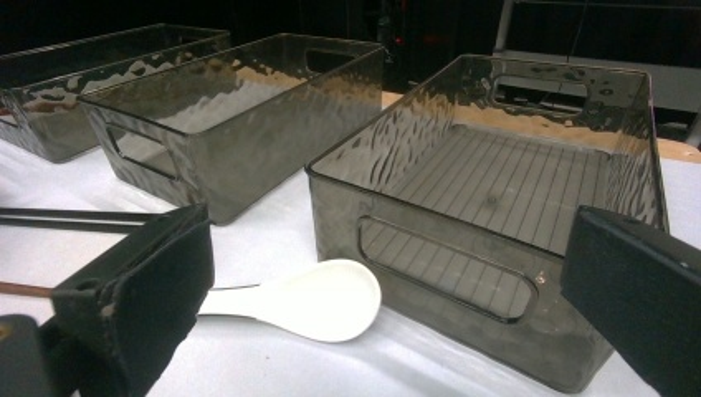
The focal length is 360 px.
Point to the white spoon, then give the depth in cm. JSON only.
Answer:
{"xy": [306, 300], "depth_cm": 19.4}

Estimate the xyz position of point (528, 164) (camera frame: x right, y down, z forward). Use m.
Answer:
(0.161, -0.030, 0.323)

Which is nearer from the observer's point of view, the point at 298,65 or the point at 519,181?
the point at 519,181

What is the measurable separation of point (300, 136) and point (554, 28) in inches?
66.17

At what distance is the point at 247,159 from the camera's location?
0.27m

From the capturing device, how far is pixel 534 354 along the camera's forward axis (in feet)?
0.53

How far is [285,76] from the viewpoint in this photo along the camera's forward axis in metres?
0.48

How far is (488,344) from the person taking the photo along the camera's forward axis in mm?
174

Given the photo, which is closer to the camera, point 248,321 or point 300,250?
point 248,321

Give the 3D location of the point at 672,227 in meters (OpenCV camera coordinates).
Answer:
(0.227, 0.021, 0.252)

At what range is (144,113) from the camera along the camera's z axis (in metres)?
0.34

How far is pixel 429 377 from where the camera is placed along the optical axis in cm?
17.2

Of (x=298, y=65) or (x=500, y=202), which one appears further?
(x=298, y=65)

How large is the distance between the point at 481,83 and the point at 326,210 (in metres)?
0.26

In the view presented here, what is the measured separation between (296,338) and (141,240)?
0.14 m

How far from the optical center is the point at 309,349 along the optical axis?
0.19 m

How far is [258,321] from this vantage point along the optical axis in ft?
0.66

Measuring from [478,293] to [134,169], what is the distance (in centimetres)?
28.0
